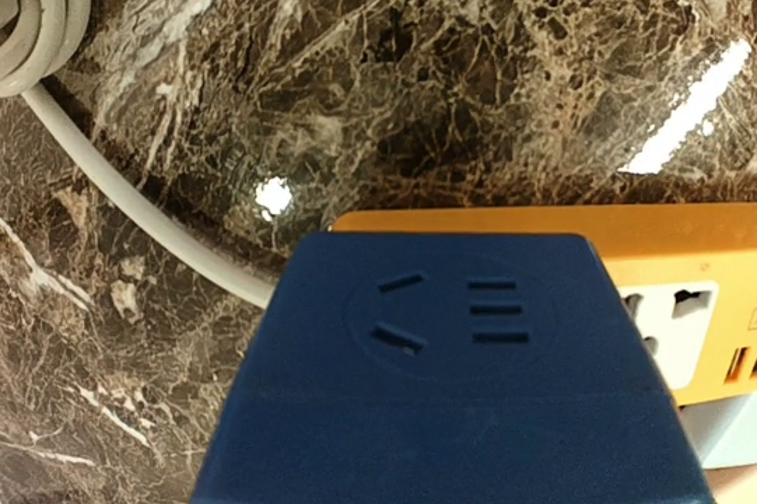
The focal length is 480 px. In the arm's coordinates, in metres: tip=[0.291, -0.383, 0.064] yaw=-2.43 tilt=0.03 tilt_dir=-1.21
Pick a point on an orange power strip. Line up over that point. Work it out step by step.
Orange power strip: at (742, 293)
Going straight down, the gripper lands at: (443, 331)
Error right in the picture ≈ 0.074 m
Error up in the picture ≈ 0.028 m
Picture right, in the arm's axes = (cos(yaw), sin(yaw)) = (cos(-2.43), sin(-2.43)) = (-0.757, -0.653)
Picture up, in the arm's axes = (-sin(yaw), cos(yaw)) = (0.653, -0.757)
Move = error right × picture right + error up × picture up = 0.074 × (-0.757, -0.653) + 0.028 × (0.653, -0.757) = (-0.038, -0.070) m
New position = tip + move = (0.291, -0.383) + (-0.038, -0.070) = (0.253, -0.453) m
Distance to move = √((-0.038)² + (-0.070)²) = 0.080 m
Lined up to begin with (within 0.02 m)? 0.080 ≥ 0.02, so no
